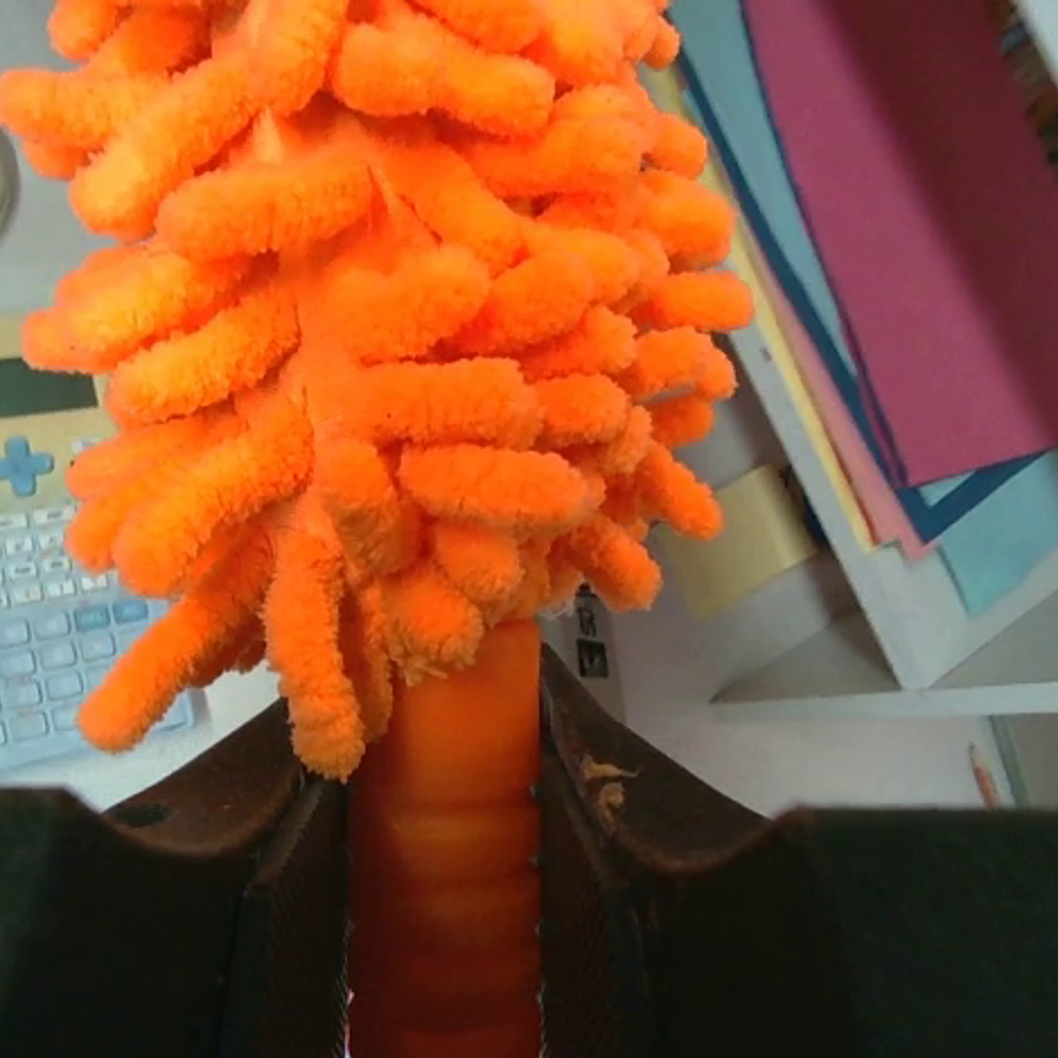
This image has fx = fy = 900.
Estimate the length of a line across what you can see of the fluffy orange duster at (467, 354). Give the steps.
Physical span ~ 7.5 cm
Opposite edges: (109, 401), (747, 318)
Span in the image = sqrt((747 - 109)**2 + (401 - 318)**2) = 643 px
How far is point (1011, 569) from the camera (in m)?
0.327
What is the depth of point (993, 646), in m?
0.315
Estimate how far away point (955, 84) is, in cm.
36.4
